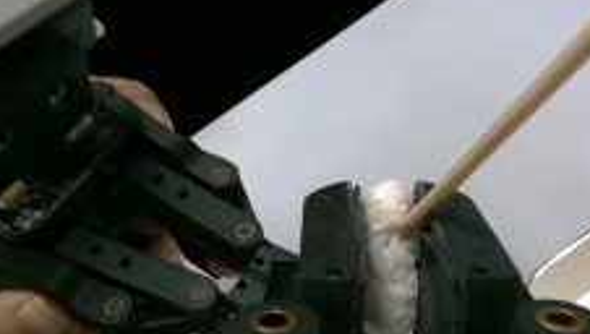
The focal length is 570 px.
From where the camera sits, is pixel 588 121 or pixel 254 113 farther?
pixel 254 113

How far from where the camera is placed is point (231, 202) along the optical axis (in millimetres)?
179

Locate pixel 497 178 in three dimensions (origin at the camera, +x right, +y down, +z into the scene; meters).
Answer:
(0.093, 0.005, 0.255)

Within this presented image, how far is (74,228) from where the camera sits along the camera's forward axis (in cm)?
16.4

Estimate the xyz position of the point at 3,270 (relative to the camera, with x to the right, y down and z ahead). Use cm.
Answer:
(-7.9, 2.8, 15.8)

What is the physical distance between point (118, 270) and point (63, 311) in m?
0.024

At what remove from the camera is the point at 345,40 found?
1.533 ft

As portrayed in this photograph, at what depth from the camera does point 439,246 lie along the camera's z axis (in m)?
0.081

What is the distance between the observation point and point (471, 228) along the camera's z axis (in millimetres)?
83

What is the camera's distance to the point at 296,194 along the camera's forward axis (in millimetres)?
343

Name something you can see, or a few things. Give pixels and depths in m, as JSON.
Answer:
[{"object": "white cotton tuft", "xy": [387, 262], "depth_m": 0.093}]

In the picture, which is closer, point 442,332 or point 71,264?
point 442,332

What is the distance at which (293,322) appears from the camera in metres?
0.066

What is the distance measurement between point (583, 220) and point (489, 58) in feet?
0.478

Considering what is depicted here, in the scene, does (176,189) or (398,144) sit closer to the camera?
(176,189)

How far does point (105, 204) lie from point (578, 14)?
27.4cm

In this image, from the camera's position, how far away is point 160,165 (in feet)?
0.575

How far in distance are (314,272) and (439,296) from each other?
0.063 feet
